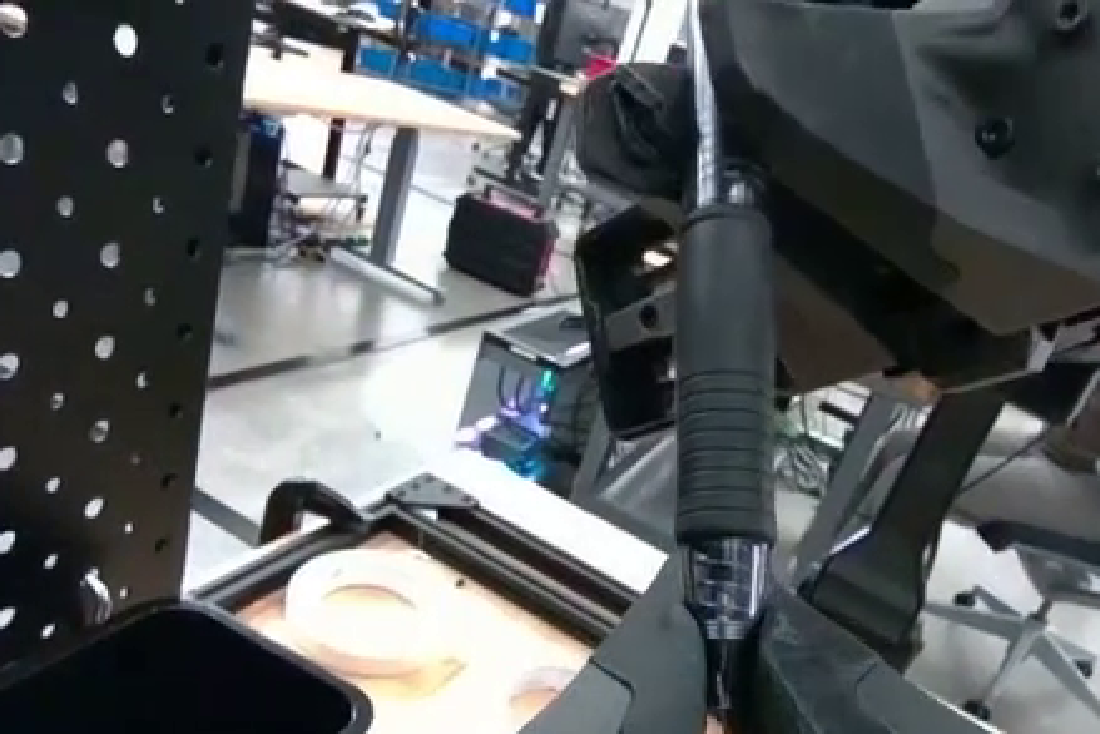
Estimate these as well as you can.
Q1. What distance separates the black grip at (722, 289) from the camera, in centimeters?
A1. 9.8 cm.

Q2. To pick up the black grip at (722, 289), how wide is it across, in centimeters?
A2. 1.1 cm.

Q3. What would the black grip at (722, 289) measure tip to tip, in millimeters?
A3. 41 mm.

